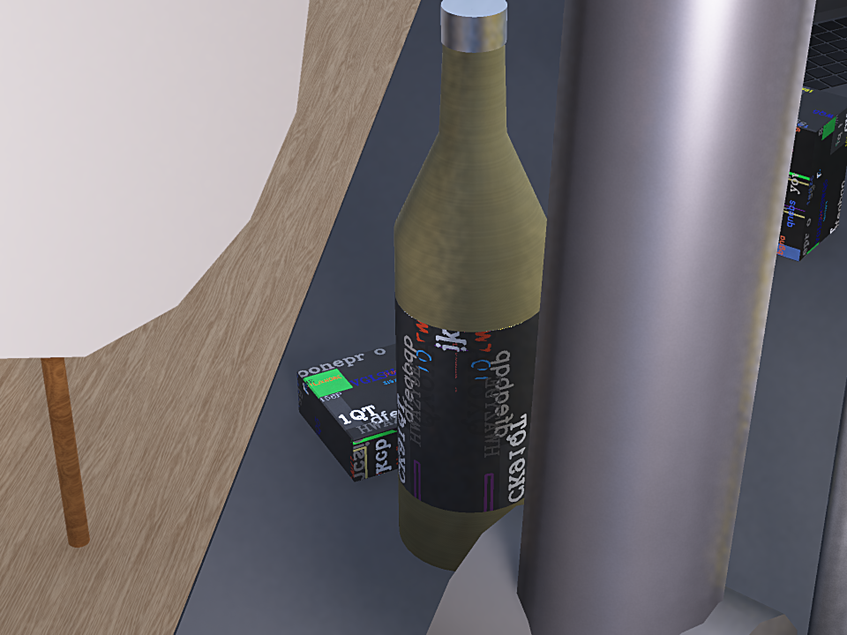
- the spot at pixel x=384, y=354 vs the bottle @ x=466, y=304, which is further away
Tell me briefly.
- It would be the spot at pixel x=384, y=354.
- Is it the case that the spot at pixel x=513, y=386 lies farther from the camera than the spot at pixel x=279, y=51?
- yep
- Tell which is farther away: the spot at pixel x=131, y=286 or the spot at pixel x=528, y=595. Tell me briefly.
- The spot at pixel x=528, y=595 is deeper.
